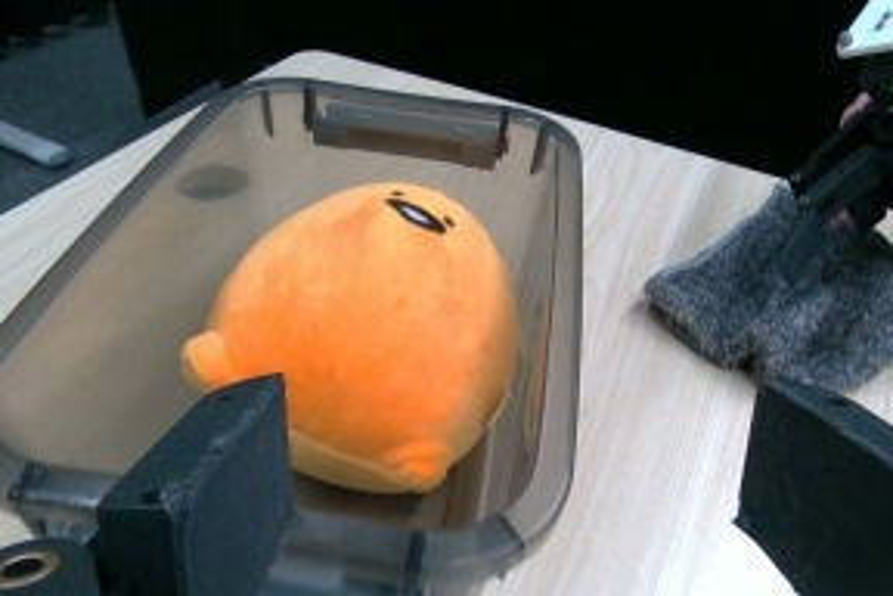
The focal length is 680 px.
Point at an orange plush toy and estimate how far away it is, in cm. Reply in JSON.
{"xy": [364, 308], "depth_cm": 24.9}
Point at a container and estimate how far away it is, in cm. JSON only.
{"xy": [69, 395], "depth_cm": 21.2}
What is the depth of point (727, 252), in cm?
43.6
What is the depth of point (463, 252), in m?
0.28
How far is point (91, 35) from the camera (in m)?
2.28
